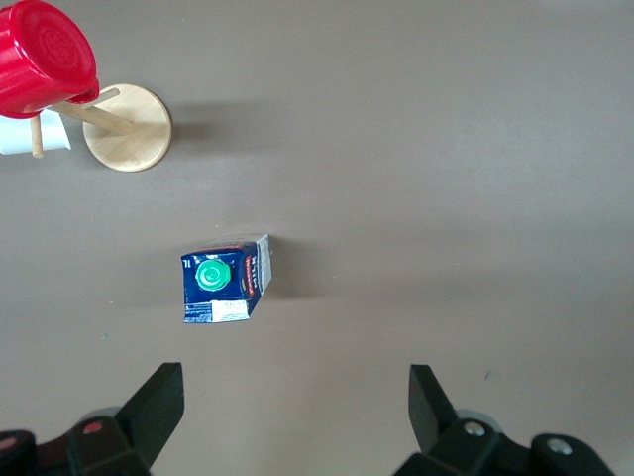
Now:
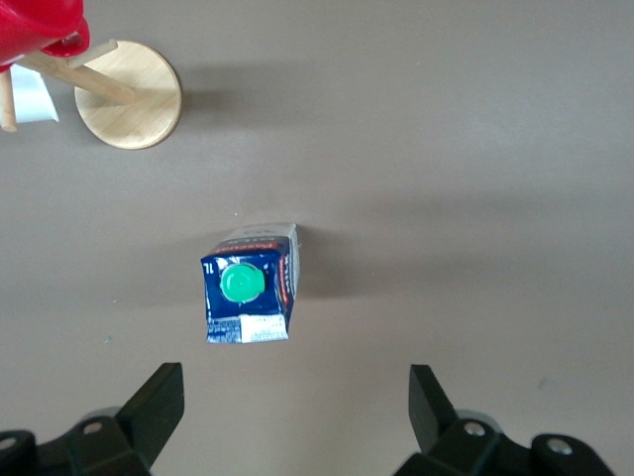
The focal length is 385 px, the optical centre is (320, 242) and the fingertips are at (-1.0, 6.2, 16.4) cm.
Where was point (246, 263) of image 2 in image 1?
[217, 259]
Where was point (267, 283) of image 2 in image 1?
[233, 274]
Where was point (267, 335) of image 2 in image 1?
[233, 316]
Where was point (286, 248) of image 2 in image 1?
[253, 250]
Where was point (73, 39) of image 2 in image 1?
[88, 91]
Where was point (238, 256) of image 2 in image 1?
[211, 254]
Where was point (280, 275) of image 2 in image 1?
[247, 271]
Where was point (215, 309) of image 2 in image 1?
[191, 296]
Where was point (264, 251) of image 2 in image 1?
[231, 250]
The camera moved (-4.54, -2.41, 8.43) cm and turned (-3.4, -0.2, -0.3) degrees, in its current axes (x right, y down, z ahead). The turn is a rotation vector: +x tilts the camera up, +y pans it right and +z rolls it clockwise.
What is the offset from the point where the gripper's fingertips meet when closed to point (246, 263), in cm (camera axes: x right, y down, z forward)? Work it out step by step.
Match in image 1: (217, 259)
Lens distortion: small
Corrected for the turn = (217, 259) rotated by (3.4, 0.2, 0.3) degrees = (218, 236)
Disparity in x = 218 - 246 = -28 px
Pixels from centre = 218 - 320 = -102 px
Depth = (focal length · move right - pixels from centre · move ahead) / disparity = (385 · (-4.54) - (-102) · 8.43) / (-28) = (-1747.9 - (-859.86)) / (-28) = -888.04 / (-28) = 31.7 cm
Right of the camera = (x - centre x) · depth / focal length = (246 - 320) · 31.7 / 385 = -6.1 cm
Down from the camera = (y - centre y) · depth / focal length = (263 - 242) · 31.7 / 385 = 1.7 cm
From the fingertips = (right, down, depth) - fingertips = (-6.1, 1.7, 31.7) - (-1.0, 6.2, 16.4) = (-5.1, -4.5, 15.3) cm
Between the fingers? no
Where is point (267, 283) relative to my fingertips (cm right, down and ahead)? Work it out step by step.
Match in image 1: (233, 274)
Lens distortion: small
Corrected for the turn = (233, 274) rotated by (3.4, 0.2, 0.3) degrees = (235, 251)
Disparity in x = 235 - 267 = -32 px
Pixels from centre = 235 - 320 = -85 px
Depth = (focal length · move right - pixels from centre · move ahead) / disparity = (385 · (-4.54) - (-85) · 8.43) / (-32) = (-1747.9 - (-716.55)) / (-32) = -1031.35 / (-32) = 32.2 cm
Right of the camera = (x - centre x) · depth / focal length = (267 - 320) · 32.2 / 385 = -4.4 cm
Down from the camera = (y - centre y) · depth / focal length = (283 - 242) · 32.2 / 385 = 3.4 cm
From the fingertips = (right, down, depth) - fingertips = (-4.4, 3.4, 32.2) - (-1.0, 6.2, 16.4) = (-3.4, -2.8, 15.8) cm
Between the fingers? no
